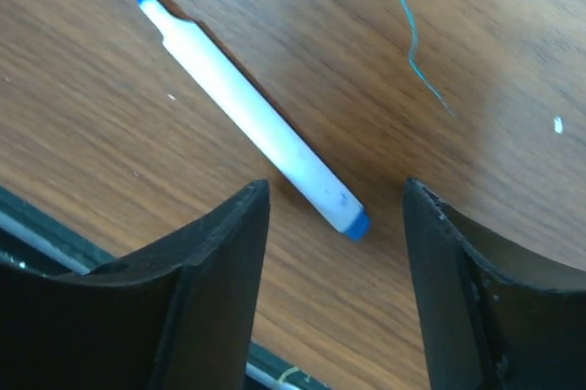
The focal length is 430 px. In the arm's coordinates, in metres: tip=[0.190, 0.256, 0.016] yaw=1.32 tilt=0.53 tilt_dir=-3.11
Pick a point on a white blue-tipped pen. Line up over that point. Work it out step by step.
White blue-tipped pen: pixel (243, 99)
Going straight down, the gripper lands at: (334, 188)
Gap right in the image ≈ -0.031 m
Gap up in the image ≈ 0.031 m
Image right, in the arm's axes = (cos(yaw), sin(yaw)) = (cos(1.32), sin(1.32)) = (0.248, 0.969)
Image up, in the arm's axes = (-sin(yaw), cos(yaw)) = (-0.969, 0.248)
Move = gap right * image right + gap up * image up = -0.031 * (0.248, 0.969) + 0.031 * (-0.969, 0.248) = (-0.038, -0.022) m
Target = tip + move = (0.190, 0.256) + (-0.038, -0.022) = (0.152, 0.234) m
Distance to move = sqrt((-0.038)^2 + (-0.022)^2) = 0.044 m
Lined up already (within 0.02 m)? 0.044 >= 0.02, so no
